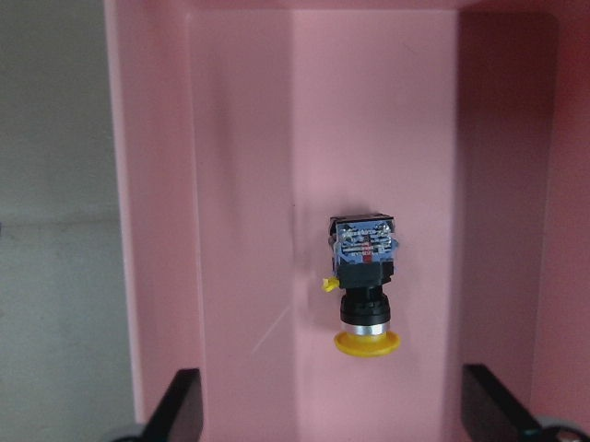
Question: Quick one: gripper-relative move to the button located at 365,285, all three components? Round it. Reply in plain English.
Answer: 1 inch to the right, 1 inch up and 3 inches forward to reach the button located at 365,285.

